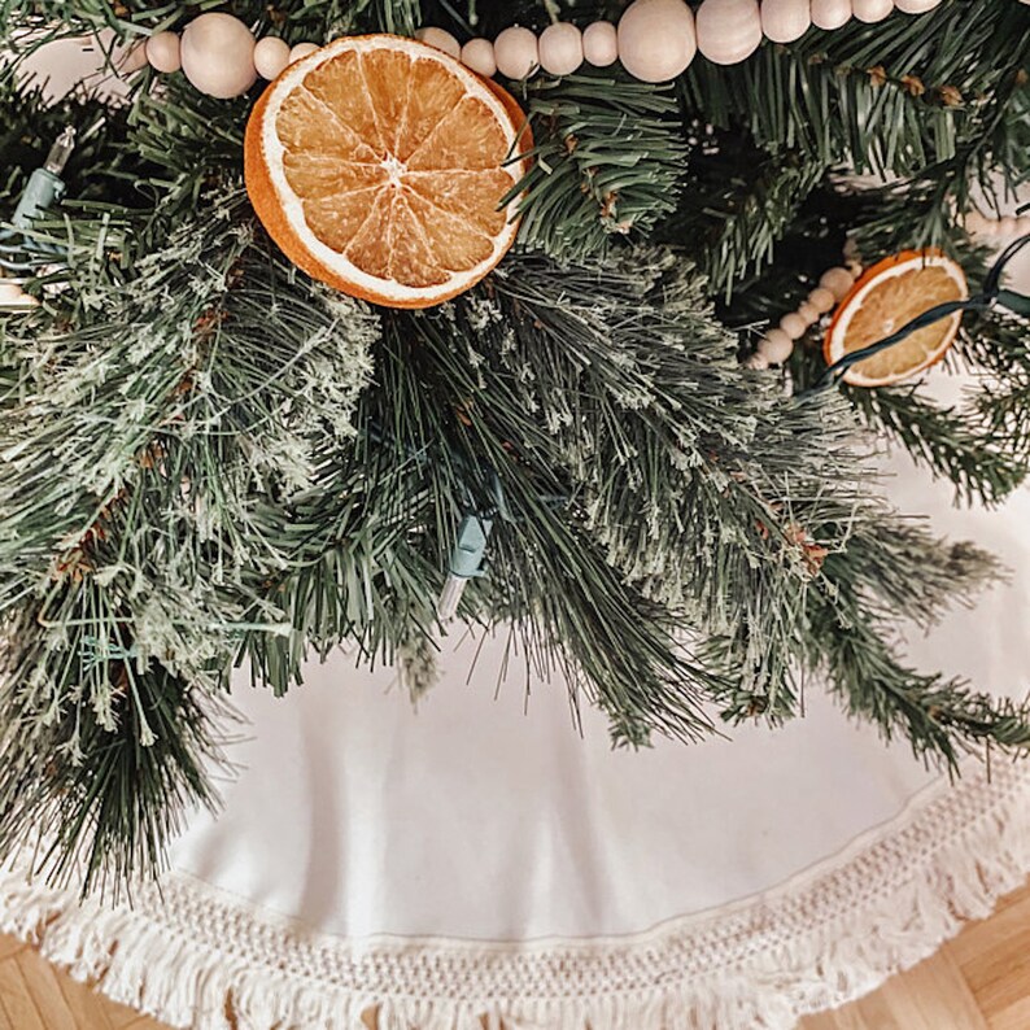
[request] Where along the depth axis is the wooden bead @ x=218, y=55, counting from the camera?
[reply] around 14.8 inches
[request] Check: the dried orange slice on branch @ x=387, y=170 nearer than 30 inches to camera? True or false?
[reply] true
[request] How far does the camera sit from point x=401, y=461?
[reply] around 17.4 inches
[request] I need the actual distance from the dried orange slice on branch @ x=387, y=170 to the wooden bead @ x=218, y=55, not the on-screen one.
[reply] around 1.8 inches
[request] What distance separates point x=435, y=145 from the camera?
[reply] around 15.1 inches
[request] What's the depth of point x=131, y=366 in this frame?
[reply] around 15.2 inches
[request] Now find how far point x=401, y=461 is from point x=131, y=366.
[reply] around 3.3 inches
